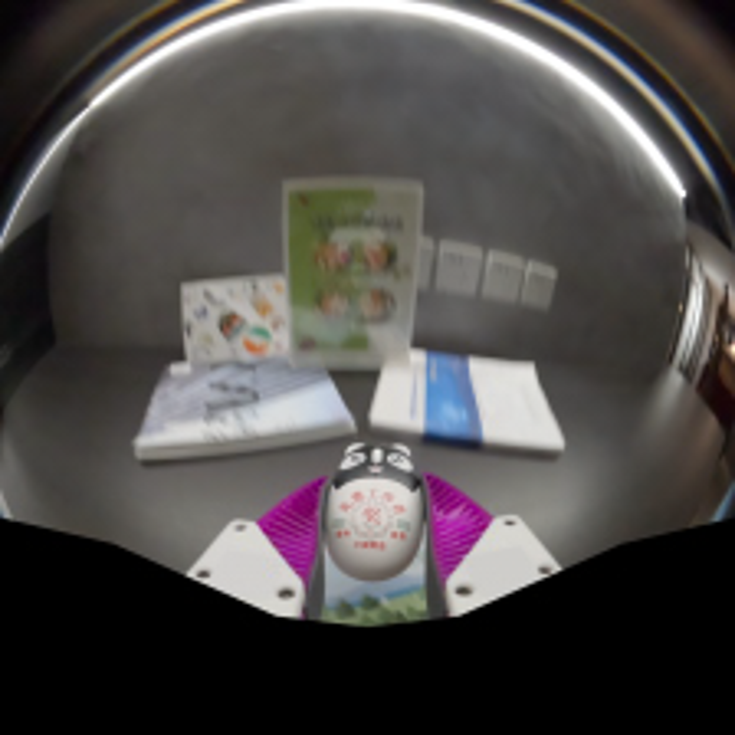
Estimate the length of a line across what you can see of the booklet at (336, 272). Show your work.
Physical size: about 20.5 cm
Endpoints: (287, 272), (415, 272)
Size in pixels = 415 - 287 = 128 px
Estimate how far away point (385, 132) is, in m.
0.381
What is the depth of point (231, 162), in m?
0.379
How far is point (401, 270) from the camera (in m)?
0.439
